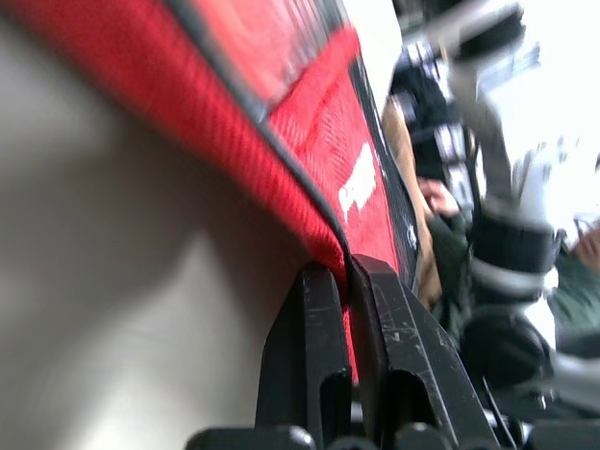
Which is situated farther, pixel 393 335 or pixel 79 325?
pixel 79 325

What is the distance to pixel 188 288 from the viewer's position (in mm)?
115

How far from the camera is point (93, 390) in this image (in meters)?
0.093

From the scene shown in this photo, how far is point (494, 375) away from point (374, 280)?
230 mm

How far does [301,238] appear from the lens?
0.084 metres

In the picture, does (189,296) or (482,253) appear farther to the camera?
(482,253)

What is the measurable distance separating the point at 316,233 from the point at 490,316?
0.226 metres

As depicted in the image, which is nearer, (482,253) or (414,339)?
(414,339)

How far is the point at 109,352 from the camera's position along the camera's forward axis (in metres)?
0.097

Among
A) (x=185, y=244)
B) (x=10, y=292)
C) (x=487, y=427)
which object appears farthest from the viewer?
(x=185, y=244)

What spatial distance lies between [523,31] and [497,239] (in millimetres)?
123

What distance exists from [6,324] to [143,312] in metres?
0.031

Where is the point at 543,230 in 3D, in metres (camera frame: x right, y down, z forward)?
(0.148, 0.003, 0.227)

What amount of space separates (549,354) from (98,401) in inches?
10.40

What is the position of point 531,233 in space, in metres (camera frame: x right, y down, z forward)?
(0.142, 0.005, 0.230)

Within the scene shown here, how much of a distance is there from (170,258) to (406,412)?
76 millimetres

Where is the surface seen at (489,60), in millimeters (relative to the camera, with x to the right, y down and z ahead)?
(103, -89, 203)

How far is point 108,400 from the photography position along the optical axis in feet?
0.315

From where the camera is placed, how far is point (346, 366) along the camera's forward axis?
60 mm

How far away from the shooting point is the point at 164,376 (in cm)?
10.9

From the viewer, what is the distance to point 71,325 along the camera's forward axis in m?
0.091

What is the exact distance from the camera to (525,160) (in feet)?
0.695

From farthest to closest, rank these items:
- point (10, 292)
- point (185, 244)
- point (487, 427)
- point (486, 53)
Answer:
point (486, 53) > point (185, 244) > point (10, 292) > point (487, 427)
